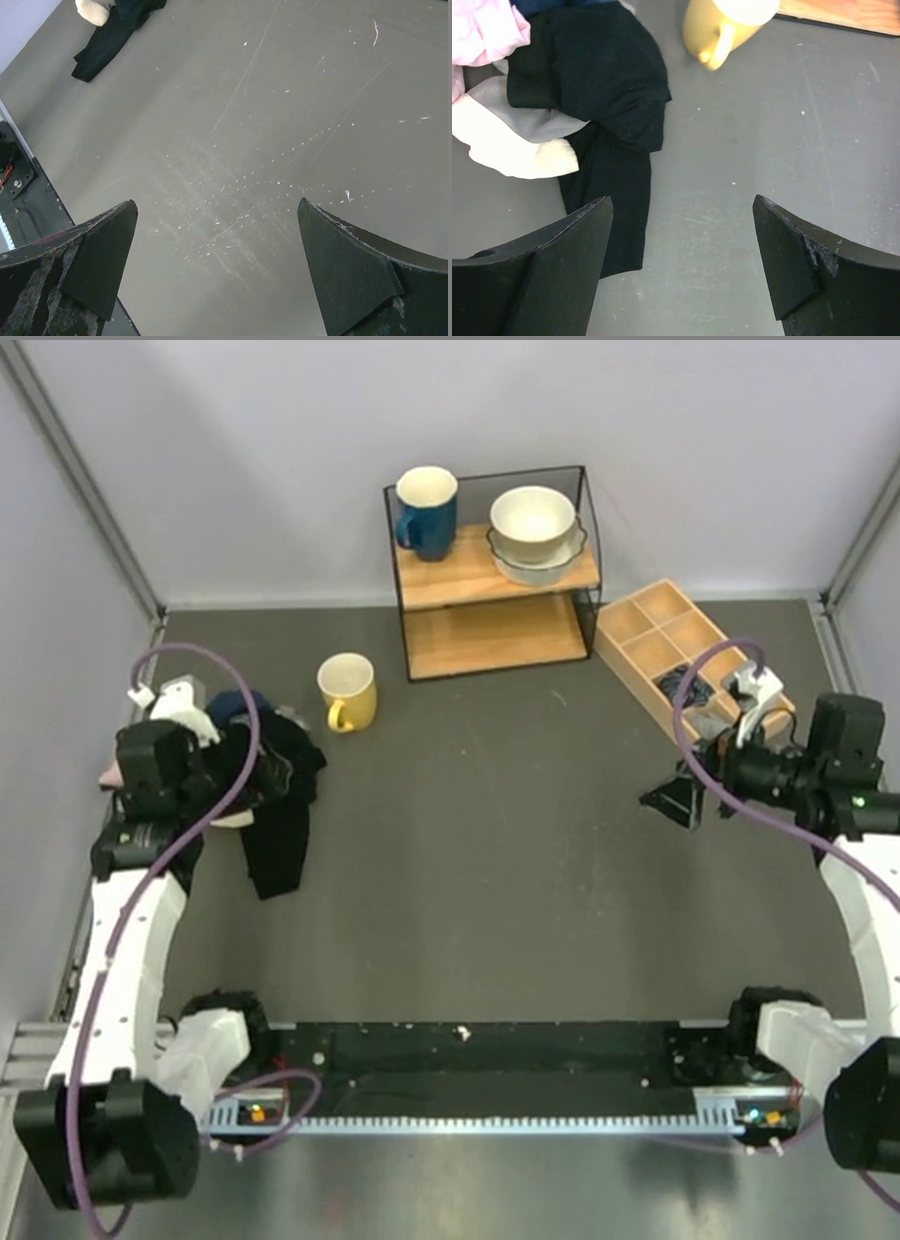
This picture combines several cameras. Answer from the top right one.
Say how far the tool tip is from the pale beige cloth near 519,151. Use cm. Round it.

17 cm

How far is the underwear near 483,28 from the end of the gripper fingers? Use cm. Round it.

22 cm

